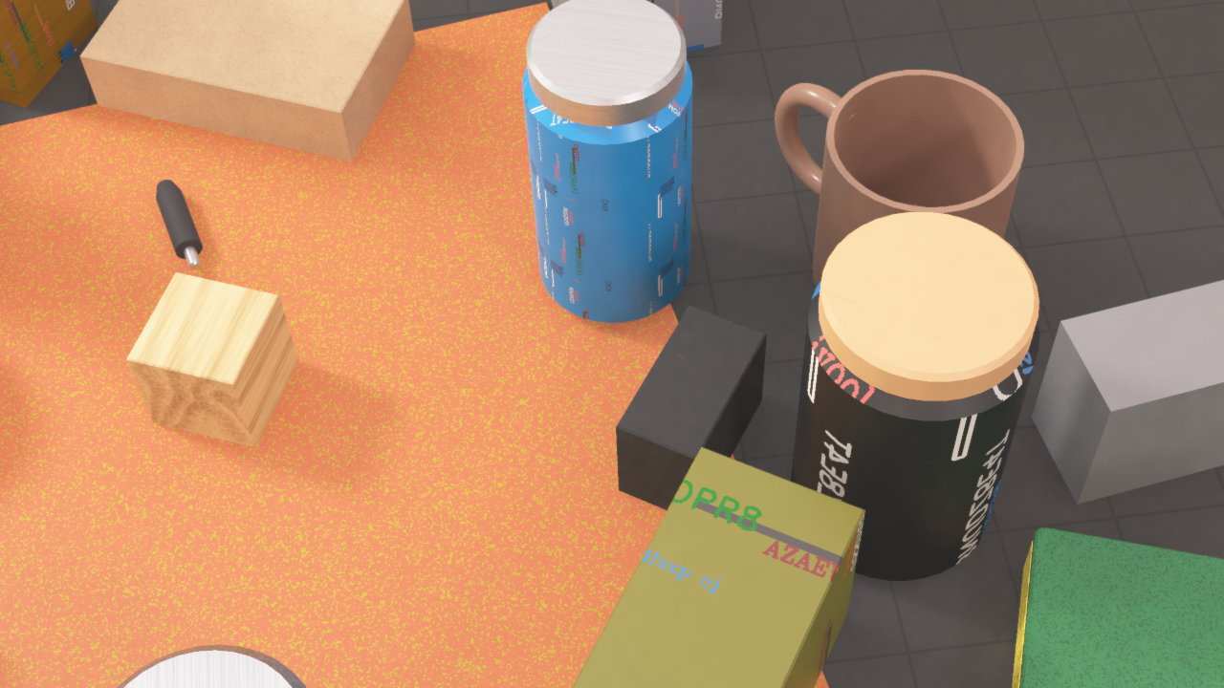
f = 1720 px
The 3D distance between the plug @ [179, 223] and the jar @ [610, 156] comes to 22.5 centimetres.
The vector from the cube @ [214, 358] to the box @ [689, 404] has a length of 18.8 centimetres.
Out of the jar @ [610, 156] and the point at [246, 76], the one further from the camera is the point at [246, 76].
The box @ [689, 404] and the plug @ [179, 223] differ in depth, and the closer of them is the box.
